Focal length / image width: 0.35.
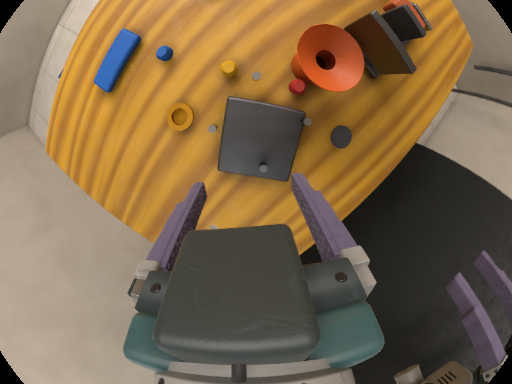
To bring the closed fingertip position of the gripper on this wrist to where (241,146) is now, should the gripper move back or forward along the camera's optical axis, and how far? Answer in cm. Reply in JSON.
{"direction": "forward", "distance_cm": 14.3}

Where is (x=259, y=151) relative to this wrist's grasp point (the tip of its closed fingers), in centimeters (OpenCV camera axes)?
(1.3, -6.6, 14.9)

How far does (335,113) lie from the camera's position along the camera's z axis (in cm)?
30.3

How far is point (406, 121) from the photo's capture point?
0.303 meters

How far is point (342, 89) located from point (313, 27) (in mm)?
94

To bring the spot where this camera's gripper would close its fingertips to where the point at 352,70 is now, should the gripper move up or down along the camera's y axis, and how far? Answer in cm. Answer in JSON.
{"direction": "up", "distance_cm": 16.4}

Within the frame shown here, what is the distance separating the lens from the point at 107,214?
1216mm

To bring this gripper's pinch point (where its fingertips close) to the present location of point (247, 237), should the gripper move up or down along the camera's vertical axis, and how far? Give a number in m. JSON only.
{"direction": "down", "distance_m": 0.018}

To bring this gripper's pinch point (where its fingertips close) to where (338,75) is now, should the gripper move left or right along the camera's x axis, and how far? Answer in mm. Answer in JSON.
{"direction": "right", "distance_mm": 123}

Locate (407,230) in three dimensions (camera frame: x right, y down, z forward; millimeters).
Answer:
(906, 230, 804)

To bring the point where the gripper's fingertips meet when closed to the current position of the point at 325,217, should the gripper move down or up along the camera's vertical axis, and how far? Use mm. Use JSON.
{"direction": "down", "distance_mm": 21}

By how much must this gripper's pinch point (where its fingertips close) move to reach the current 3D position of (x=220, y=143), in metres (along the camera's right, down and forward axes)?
(-0.056, -0.080, 0.141)

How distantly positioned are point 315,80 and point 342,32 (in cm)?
9.0

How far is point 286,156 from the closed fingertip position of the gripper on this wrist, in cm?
17.8

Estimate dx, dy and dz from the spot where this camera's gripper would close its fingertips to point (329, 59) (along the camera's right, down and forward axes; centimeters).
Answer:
(12.0, -19.7, 4.2)

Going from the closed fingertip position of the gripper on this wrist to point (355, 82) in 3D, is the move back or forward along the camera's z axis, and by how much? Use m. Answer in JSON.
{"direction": "forward", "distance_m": 0.023}

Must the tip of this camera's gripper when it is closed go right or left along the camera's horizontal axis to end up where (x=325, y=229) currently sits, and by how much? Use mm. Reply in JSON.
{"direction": "right", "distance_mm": 45}

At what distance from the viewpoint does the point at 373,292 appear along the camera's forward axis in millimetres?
772

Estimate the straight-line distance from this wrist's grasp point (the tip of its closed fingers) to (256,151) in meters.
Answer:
0.163

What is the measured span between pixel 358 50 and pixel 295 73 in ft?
0.390
